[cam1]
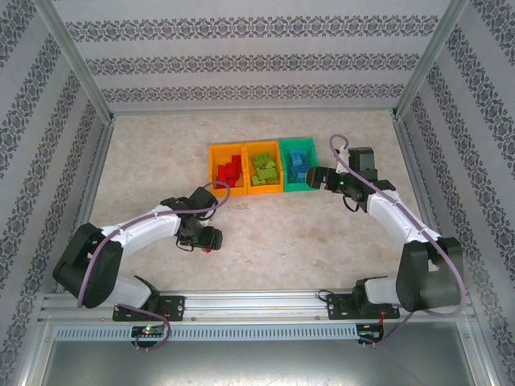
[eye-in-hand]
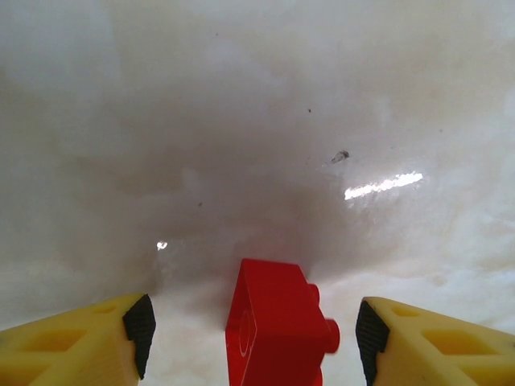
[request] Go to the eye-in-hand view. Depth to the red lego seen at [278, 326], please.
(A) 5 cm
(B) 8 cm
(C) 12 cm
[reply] (B) 8 cm
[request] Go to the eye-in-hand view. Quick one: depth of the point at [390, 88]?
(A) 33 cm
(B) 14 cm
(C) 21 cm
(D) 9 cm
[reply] (D) 9 cm
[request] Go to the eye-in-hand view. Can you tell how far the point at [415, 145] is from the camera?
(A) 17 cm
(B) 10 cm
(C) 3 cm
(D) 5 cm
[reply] (B) 10 cm
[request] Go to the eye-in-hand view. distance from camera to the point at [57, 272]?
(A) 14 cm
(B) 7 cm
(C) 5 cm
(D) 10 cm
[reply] (D) 10 cm
